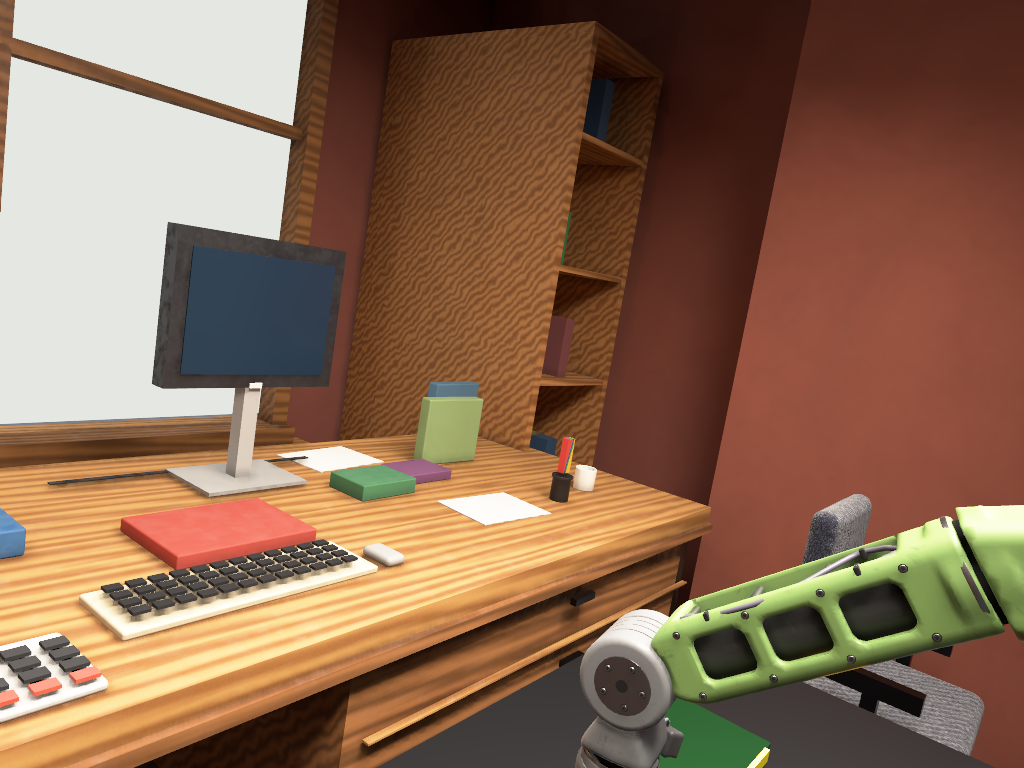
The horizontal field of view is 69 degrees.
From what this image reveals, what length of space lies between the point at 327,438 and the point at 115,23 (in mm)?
2068

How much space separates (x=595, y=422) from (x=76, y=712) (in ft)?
9.22

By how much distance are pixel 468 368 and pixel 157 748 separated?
2394mm

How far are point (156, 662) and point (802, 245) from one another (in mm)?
2525

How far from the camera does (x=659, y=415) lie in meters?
3.61

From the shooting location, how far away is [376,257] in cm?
380.1

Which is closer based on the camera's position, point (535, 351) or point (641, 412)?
point (535, 351)

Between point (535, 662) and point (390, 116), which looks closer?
point (535, 662)

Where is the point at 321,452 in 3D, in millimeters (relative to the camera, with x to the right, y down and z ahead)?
(-682, 245, 2677)

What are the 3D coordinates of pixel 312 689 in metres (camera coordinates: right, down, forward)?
(-0.366, 0.561, 1.372)

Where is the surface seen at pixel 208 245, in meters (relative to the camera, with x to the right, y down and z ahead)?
(-0.801, -0.366, 1.973)

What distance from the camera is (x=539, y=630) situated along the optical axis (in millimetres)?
2052

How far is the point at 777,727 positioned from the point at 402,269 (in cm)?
283.0

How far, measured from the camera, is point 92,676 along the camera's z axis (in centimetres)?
112.3

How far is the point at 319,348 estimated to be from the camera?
91.21 inches

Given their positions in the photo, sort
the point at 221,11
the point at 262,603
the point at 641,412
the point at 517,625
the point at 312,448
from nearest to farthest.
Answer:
the point at 262,603 < the point at 517,625 < the point at 312,448 < the point at 221,11 < the point at 641,412

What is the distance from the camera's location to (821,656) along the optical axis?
20.14 inches

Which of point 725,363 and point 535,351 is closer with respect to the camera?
point 535,351

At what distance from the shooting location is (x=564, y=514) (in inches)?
95.55

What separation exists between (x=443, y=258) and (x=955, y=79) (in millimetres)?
2119

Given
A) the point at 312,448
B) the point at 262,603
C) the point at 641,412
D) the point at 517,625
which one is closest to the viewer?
the point at 262,603

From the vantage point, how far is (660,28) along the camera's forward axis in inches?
141.37

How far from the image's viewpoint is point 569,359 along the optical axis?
3.77 meters
